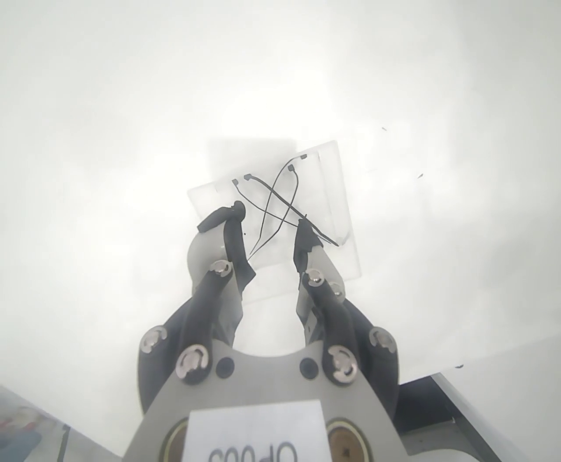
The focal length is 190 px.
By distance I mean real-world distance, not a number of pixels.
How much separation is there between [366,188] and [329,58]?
0.304ft

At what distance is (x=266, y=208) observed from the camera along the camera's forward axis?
0.539 ft

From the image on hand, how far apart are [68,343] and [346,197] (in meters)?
0.34

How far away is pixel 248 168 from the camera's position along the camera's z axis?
15.4cm

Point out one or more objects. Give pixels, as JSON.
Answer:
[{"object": "clear flat tray", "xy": [337, 184]}]

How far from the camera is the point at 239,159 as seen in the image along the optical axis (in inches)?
5.99

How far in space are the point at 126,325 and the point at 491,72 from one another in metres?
0.38

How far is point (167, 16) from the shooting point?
4.92 inches

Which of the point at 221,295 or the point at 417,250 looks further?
the point at 417,250

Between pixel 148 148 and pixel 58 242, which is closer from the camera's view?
pixel 148 148

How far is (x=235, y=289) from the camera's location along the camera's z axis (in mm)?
88

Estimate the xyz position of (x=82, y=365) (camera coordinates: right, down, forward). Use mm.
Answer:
(-230, 166, 239)

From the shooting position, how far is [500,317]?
195 mm

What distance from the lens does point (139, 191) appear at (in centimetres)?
16.4

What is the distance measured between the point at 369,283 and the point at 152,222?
0.21 meters

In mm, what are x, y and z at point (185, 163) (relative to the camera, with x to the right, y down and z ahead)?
(-67, -52, 155)

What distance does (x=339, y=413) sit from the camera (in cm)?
5.0

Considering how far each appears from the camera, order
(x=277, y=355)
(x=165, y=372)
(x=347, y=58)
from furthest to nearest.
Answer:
(x=277, y=355) > (x=347, y=58) > (x=165, y=372)
